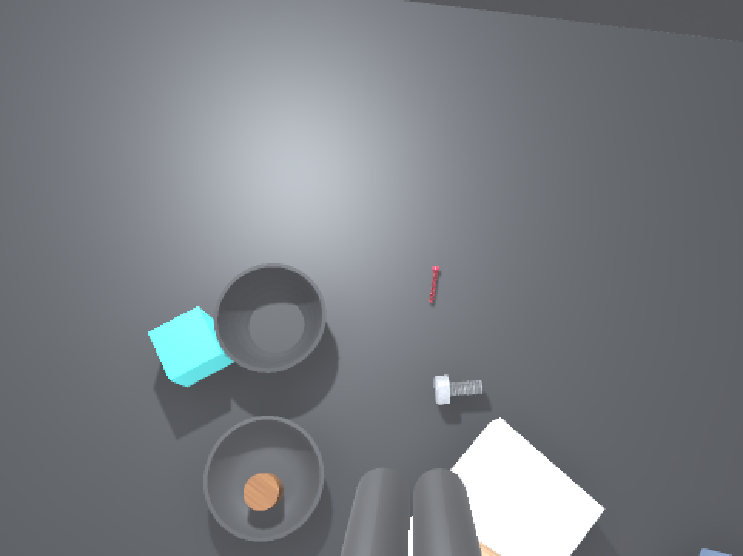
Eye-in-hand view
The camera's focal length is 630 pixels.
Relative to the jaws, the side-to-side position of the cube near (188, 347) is 172mm left.
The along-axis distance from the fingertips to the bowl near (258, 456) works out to 350mm.
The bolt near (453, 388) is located 365mm from the end effector's fingertips.
